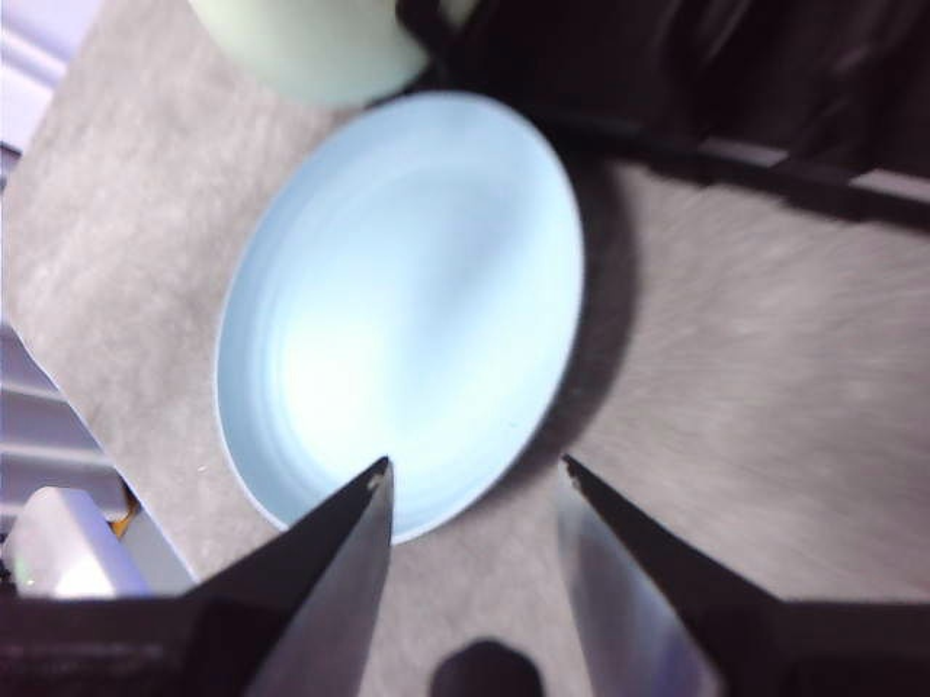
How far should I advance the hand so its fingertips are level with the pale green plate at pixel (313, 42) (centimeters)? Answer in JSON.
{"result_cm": 15.8}
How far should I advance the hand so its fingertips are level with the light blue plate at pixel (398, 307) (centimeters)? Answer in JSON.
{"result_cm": 17.7}
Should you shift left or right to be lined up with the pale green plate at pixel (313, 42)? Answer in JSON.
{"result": "left"}
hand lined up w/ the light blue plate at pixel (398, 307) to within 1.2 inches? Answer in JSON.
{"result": false}
